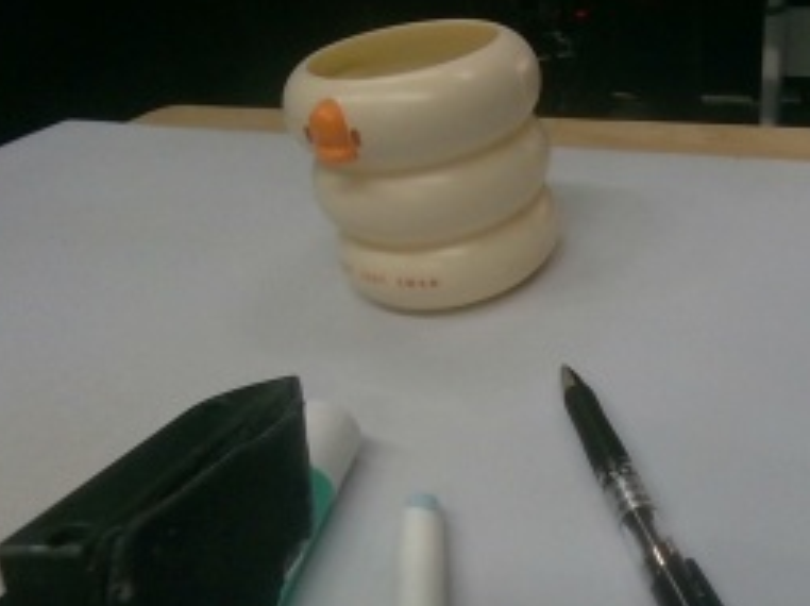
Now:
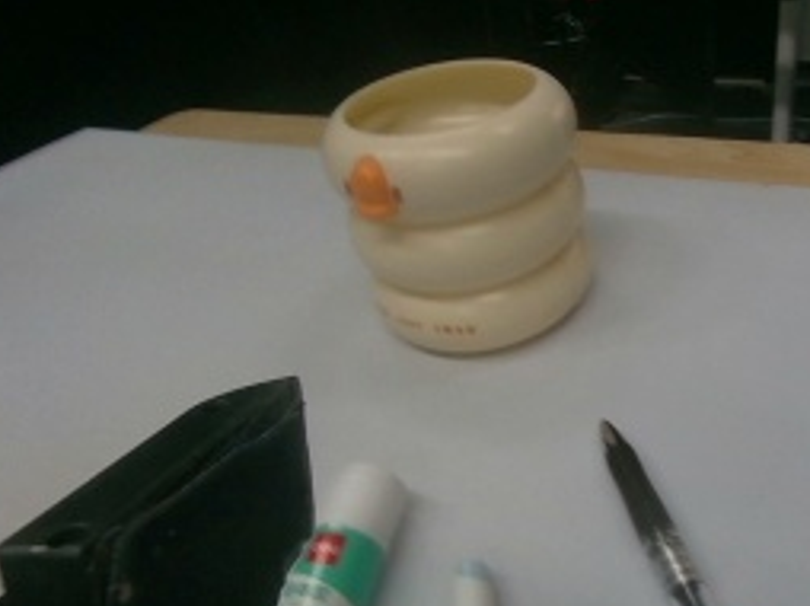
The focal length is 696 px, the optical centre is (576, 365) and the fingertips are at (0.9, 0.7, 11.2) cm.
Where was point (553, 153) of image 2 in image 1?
[515, 105]
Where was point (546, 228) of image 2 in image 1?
[510, 180]
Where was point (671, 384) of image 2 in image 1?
[635, 337]
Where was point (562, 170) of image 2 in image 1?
[526, 124]
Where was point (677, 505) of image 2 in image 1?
[635, 445]
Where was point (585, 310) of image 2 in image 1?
[551, 271]
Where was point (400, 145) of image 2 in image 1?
[360, 88]
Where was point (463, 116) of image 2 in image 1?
[425, 65]
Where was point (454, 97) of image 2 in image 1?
[420, 57]
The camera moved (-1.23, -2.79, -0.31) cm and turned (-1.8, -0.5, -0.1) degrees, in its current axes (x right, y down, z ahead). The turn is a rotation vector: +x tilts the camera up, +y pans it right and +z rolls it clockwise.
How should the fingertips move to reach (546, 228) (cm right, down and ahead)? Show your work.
In image 1: (510, 180)
Lens distortion: small
Without the rotation = (510, 180) rotated by (1.8, 0.5, 0.1) degrees = (516, 156)
Shift in y = 156 − 228 = -72 px
Pixels from centre = 156 − 365 = -209 px
Depth = (focal length × move down − pixels from centre × move ahead) ÷ shift = (696 × (-2.79) − (-209) × (-0.31)) ÷ (-72) = (-1941.84 − 64.79) ÷ (-72) = -2006.63 ÷ (-72) = 27.9 cm
Right of the camera = (x − centre x) × depth ÷ focal length = (546 − 576) × 27.9 ÷ 696 = -1.2 cm
Down from the camera = (y − centre y) × depth ÷ focal length = (228 − 365) × 27.9 ÷ 696 = -5.5 cm
Offset = (right, down, depth) − fingertips = (-1.2, -5.5, 27.9) − (0.9, 0.7, 11.2) = (-2.1, -6.2, 16.7) cm
Is that point where the fingertips would close? no
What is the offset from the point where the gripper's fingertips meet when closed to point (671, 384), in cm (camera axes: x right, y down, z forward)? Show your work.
In image 1: (635, 337)
Lens distortion: small
Without the rotation = (635, 337) rotated by (1.8, 0.5, 0.1) degrees = (641, 315)
Shift in y = 315 − 384 = -69 px
Pixels from centre = 315 − 365 = -50 px
Depth = (focal length × move down − pixels from centre × move ahead) ÷ shift = (696 × (-2.79) − (-50) × (-0.31)) ÷ (-69) = (-1941.84 − 15.5) ÷ (-69) = -1957.34 ÷ (-69) = 28.4 cm
Right of the camera = (x − centre x) × depth ÷ focal length = (671 − 576) × 28.4 ÷ 696 = 3.9 cm
Down from the camera = (y − centre y) × depth ÷ focal length = (384 − 365) × 28.4 ÷ 696 = 0.8 cm
Offset = (right, down, depth) − fingertips = (3.9, 0.8, 28.4) − (0.9, 0.7, 11.2) = (3.0, 0.1, 17.2) cm
Is that point where the fingertips would close? no
